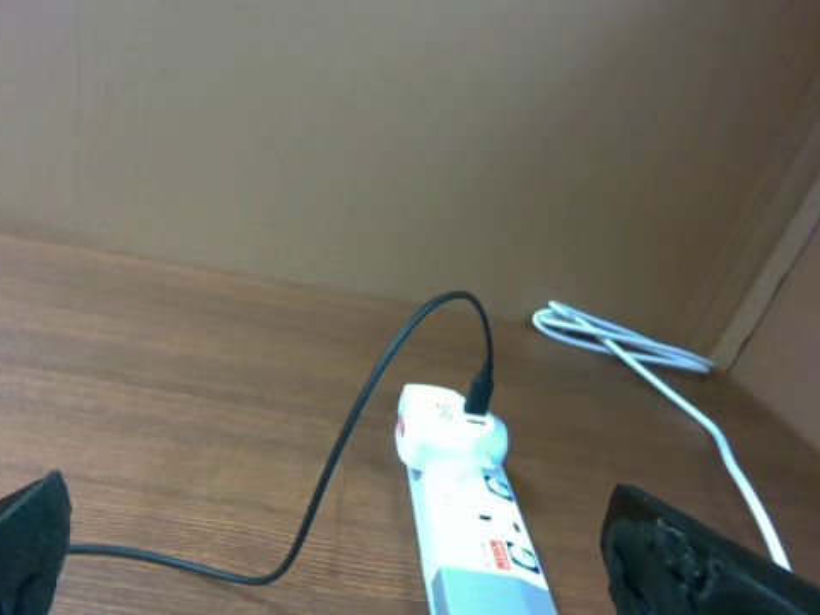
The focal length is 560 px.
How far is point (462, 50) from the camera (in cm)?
52.3
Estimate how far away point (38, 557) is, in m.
0.085
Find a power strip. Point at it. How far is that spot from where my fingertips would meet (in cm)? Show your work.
Where the fingertips would meet: at (336, 509), depth ~ 9.5 cm
Power strip: at (477, 552), depth ~ 29.7 cm
Forward = object depth - fingertip depth = 29.7 - 9.5 = 20.2 cm
Right of the fingertips ~ 7.5 cm
Down from the fingertips ~ 9.8 cm
Straight-line distance = sqrt(forward**2 + right**2 + down**2) = sqrt(20.2**2 + 7.5**2 + 9.8**2) = 23.7 cm
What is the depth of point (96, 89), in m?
0.530
